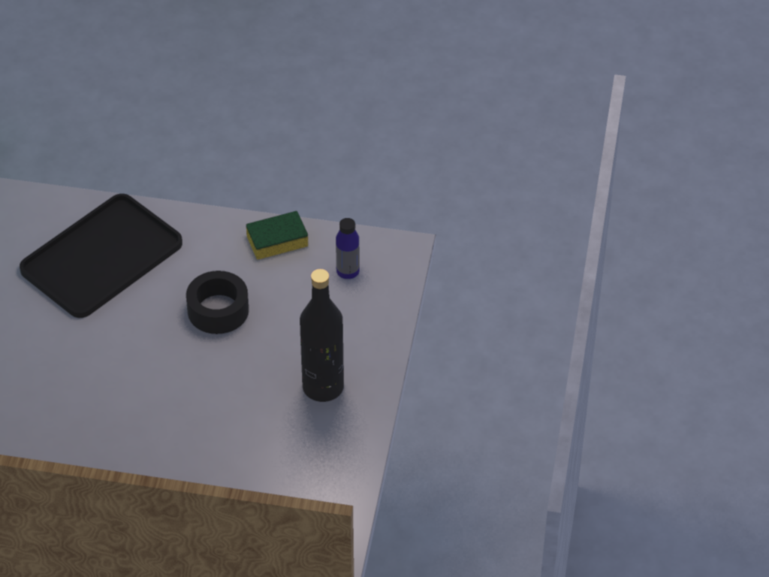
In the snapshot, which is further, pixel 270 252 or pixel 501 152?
pixel 501 152

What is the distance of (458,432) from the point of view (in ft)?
16.12

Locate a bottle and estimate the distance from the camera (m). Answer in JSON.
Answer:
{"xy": [348, 249], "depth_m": 4.136}

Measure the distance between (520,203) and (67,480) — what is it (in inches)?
85.08

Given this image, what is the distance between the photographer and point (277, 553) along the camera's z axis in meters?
3.49

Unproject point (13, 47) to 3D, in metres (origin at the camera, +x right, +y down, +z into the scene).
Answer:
(-0.961, -0.623, 5.733)

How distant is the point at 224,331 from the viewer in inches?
161.62

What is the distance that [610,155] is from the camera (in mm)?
3770

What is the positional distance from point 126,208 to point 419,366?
0.99 meters

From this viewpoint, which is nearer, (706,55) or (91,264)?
(91,264)

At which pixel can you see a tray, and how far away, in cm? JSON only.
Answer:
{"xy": [101, 255], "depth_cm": 423.3}

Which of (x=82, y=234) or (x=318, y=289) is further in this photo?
(x=82, y=234)

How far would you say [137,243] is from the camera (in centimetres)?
425.2

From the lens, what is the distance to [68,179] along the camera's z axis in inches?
213.43

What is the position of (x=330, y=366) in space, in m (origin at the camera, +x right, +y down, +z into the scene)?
(-0.097, 0.138, 3.931)

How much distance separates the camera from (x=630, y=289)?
519.2cm

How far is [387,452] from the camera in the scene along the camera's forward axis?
3929 mm

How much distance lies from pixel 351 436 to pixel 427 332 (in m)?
1.18

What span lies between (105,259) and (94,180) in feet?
4.02
